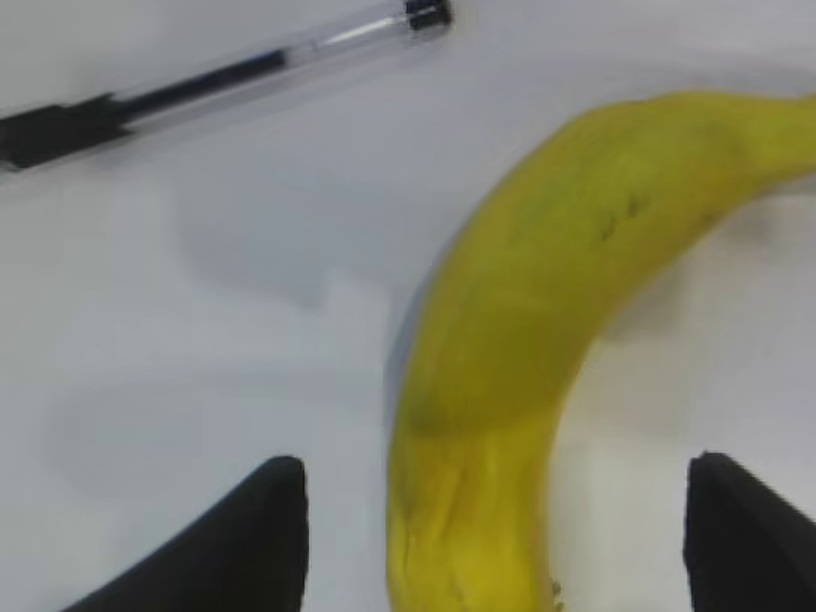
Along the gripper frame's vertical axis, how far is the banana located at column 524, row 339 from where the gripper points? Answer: Up 1.9 centimetres
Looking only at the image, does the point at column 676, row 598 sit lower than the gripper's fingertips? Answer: Yes
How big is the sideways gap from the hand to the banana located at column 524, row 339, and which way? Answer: Right 0.6 centimetres
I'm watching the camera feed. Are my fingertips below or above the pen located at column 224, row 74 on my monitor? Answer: Below
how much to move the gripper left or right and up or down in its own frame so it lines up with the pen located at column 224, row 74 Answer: Left 6.3 centimetres; up 6.3 centimetres
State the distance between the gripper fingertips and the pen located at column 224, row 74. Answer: Approximately 12.1 centimetres
